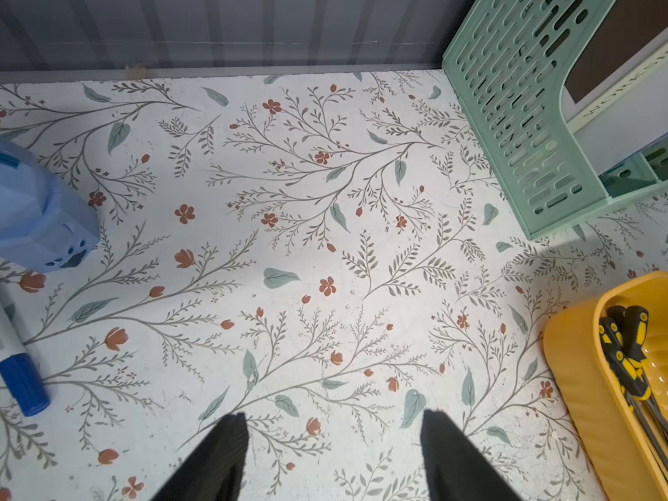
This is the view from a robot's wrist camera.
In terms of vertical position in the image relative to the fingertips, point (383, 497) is further down.
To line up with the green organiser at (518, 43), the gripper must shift right.
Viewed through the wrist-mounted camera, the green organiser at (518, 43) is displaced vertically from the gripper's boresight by 13.8 cm up.
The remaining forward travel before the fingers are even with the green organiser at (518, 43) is 29.5 cm.
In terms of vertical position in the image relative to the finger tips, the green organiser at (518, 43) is further up.
